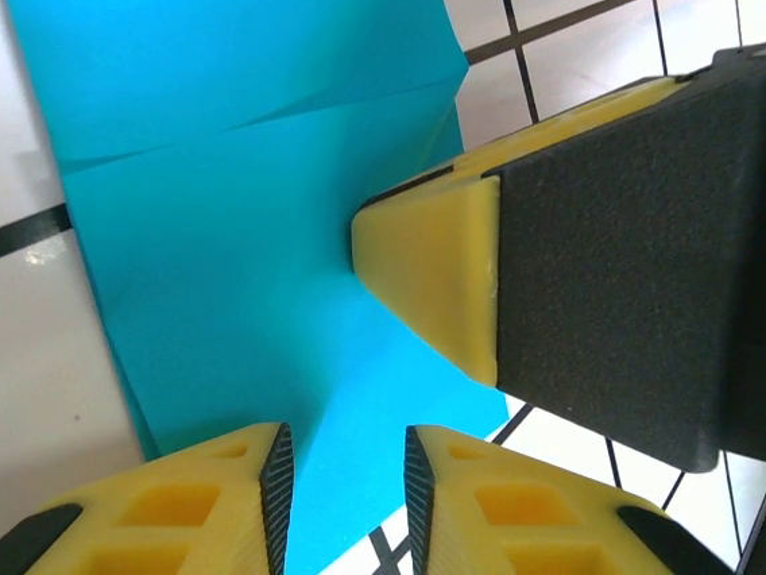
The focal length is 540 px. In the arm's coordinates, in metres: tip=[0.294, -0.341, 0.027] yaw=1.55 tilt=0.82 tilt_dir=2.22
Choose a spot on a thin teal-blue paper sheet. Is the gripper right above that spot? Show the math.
Thin teal-blue paper sheet: pixel (238, 83)
Spot straight below the gripper: (294, 425)
Gap right in the image ≈ -0.014 m
Gap up in the image ≈ 0.066 m
Image right, in the arm's axes = (cos(yaw), sin(yaw)) = (cos(1.55), sin(1.55)) = (0.021, 1.000)
Image up, in the arm's axes = (-sin(yaw), cos(yaw)) = (-1.000, 0.021)
Move = gap right × image right + gap up × image up = -0.014 × (0.021, 1.000) + 0.066 × (-1.000, 0.021) = (-0.066, -0.013) m
Target = tip + move = (0.294, -0.341) + (-0.066, -0.013) = (0.228, -0.354) m
Distance to move = √((-0.066)² + (-0.013)²) = 0.067 m
Lined up (within 0.02 m)? 0.067 ≥ 0.02, so no
